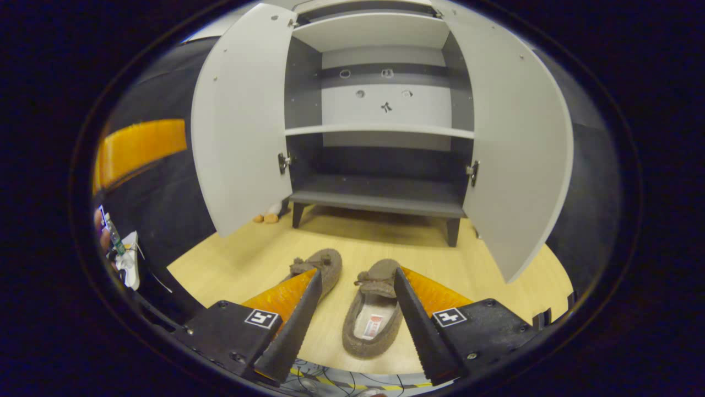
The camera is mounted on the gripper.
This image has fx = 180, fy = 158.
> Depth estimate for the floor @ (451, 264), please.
About 34 cm
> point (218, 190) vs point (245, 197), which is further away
Point (245, 197)
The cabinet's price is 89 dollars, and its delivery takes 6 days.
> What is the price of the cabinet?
89 dollars
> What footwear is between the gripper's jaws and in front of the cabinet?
A pair of brown slippers
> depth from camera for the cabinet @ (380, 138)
About 57 cm
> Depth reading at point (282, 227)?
About 51 cm
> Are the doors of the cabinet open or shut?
Open
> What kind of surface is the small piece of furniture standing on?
It stands on a light, wood-look surface.
